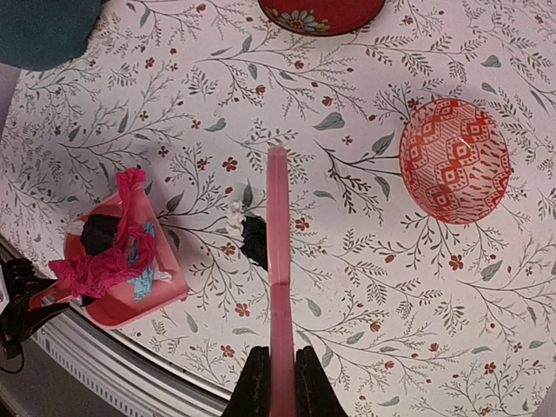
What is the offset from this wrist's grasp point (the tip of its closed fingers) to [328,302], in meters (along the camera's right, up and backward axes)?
(0.053, -0.053, -0.219)

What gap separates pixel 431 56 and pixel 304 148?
0.191 metres

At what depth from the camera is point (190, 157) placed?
340mm

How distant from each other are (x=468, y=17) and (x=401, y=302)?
364 millimetres

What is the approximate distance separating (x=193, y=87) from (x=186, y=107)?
0.027 meters

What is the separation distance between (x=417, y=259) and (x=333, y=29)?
0.271m

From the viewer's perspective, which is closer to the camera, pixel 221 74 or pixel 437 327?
pixel 437 327

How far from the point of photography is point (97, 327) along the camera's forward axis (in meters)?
0.385

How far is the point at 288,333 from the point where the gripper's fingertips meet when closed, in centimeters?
0.9

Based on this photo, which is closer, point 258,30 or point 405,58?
point 405,58

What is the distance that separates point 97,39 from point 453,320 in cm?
65.4

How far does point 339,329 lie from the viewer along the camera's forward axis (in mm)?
310

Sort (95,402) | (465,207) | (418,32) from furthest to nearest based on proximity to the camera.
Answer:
1. (95,402)
2. (418,32)
3. (465,207)

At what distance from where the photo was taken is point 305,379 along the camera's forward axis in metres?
0.071

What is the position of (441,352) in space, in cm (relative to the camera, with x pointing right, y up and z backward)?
(19.3, -17.2, -28.7)

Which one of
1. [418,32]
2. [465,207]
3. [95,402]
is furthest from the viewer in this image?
[95,402]

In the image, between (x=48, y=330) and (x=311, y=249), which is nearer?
(x=311, y=249)

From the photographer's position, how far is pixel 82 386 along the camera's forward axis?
39.2 centimetres

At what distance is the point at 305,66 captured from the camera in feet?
1.026

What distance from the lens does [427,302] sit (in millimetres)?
291

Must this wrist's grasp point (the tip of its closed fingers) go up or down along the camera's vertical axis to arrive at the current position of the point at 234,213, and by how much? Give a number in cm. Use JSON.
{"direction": "up", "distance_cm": 4.5}

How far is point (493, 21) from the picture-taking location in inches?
10.38

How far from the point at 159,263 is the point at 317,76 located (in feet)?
0.882

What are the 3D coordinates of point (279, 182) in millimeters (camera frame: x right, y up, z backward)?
(0, 12, -137)

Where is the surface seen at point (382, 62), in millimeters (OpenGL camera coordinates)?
(117, 165, -296)

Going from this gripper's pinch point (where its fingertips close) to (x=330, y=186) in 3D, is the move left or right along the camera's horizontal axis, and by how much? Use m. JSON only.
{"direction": "right", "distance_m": 0.053}

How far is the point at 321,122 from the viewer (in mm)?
311
